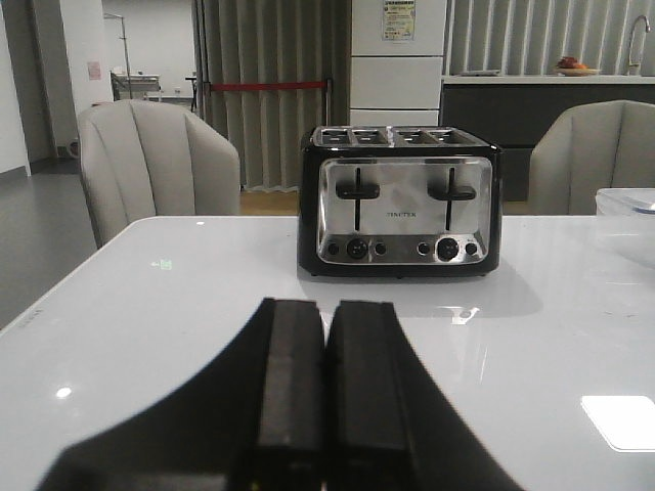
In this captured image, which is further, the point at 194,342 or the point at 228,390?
the point at 194,342

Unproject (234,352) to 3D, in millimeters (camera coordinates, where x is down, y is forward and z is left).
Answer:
(24, 92, 17)

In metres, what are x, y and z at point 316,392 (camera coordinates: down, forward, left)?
(0.028, 0.084, 0.002)

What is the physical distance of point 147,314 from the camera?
1.862ft

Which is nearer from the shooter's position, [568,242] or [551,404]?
[551,404]

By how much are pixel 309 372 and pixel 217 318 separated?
1.608 ft

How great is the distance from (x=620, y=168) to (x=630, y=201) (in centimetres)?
100.6

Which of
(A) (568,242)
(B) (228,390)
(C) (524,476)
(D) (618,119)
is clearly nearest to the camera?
(B) (228,390)

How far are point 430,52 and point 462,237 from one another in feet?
9.207

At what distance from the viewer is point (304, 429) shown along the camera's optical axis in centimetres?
7.4

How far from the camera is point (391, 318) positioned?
0.107m

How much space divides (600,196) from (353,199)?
0.430 m

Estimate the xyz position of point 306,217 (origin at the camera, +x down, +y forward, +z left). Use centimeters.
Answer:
(-0.7, 63.1, 2.7)

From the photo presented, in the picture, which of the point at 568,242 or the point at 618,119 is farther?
the point at 618,119

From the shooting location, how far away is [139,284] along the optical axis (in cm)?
64.3

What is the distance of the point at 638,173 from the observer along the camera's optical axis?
1.569 meters

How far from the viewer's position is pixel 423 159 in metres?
0.604

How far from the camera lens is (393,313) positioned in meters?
0.110

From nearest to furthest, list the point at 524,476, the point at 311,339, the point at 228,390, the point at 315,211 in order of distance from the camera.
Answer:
1. the point at 228,390
2. the point at 311,339
3. the point at 524,476
4. the point at 315,211

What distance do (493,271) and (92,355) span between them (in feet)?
1.630

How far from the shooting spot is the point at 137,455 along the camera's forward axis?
0.201 ft

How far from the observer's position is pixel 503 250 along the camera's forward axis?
30.15 inches

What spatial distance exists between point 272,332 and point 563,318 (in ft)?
1.768
